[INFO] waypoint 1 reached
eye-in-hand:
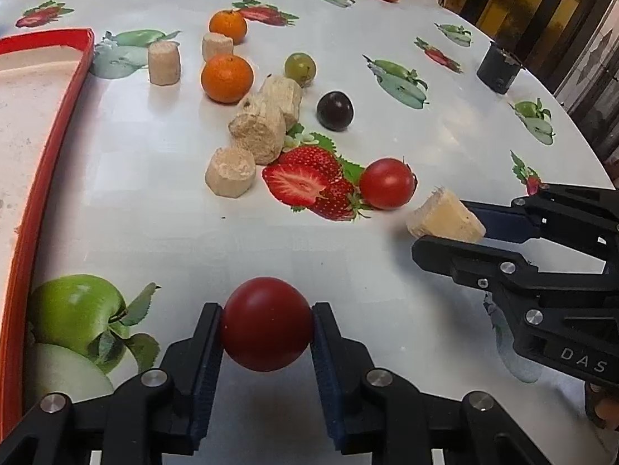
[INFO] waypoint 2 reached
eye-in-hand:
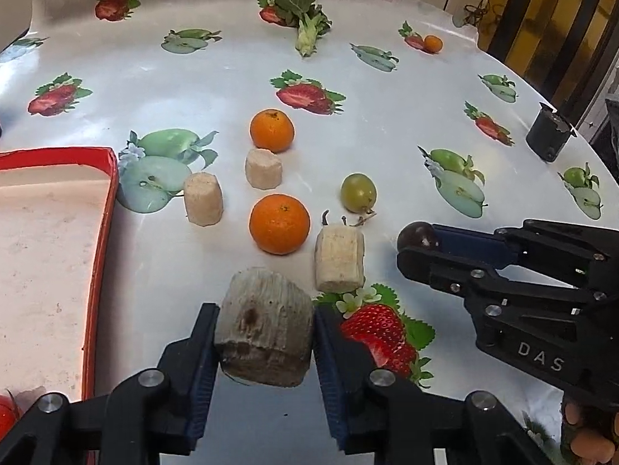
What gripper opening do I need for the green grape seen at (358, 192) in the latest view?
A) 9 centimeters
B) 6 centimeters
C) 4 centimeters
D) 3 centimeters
D
